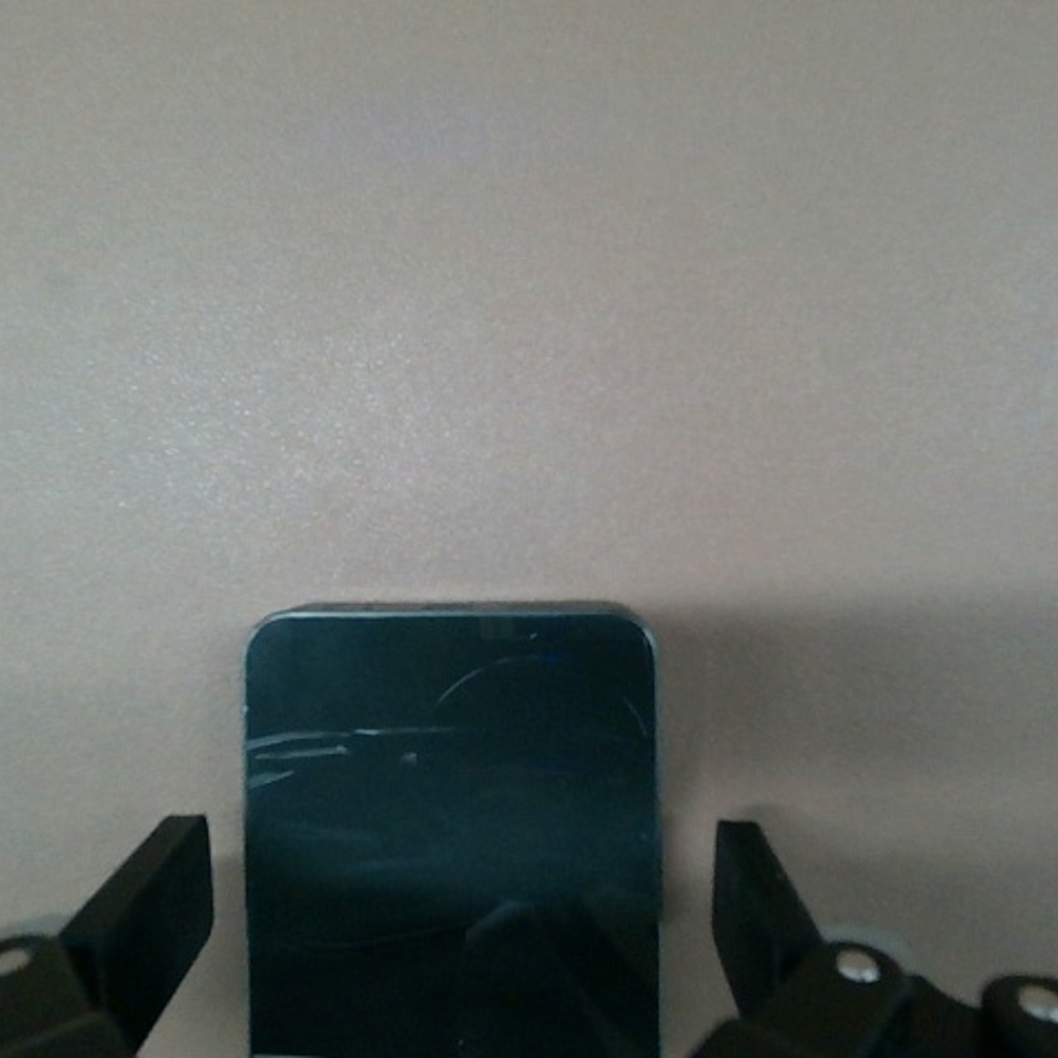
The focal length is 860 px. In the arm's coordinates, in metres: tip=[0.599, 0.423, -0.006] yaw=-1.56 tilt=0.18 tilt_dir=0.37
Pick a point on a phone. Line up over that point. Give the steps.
Phone: at (455, 781)
Going straight down, the gripper lands at: (470, 841)
Offset right in the image ≈ 0.000 m
Offset up in the image ≈ 0.016 m
Image right, in the arm's axes = (cos(yaw), sin(yaw)) = (cos(-1.56), sin(-1.56)) = (0.011, -1.000)
Image up, in the arm's axes = (-sin(yaw), cos(yaw)) = (1.000, 0.011)
Move = offset right * image right + offset up * image up = 0.000 * (0.011, -1.000) + 0.016 * (1.000, 0.011) = (0.016, 0.000) m
Target = tip + move = (0.599, 0.423) + (0.016, 0.000) = (0.615, 0.423) m
Distance to move = sqrt(0.016^2 + 0.000^2) = 0.016 m
Lined up to begin with (within 0.02 m)? 0.016 < 0.02, so yes
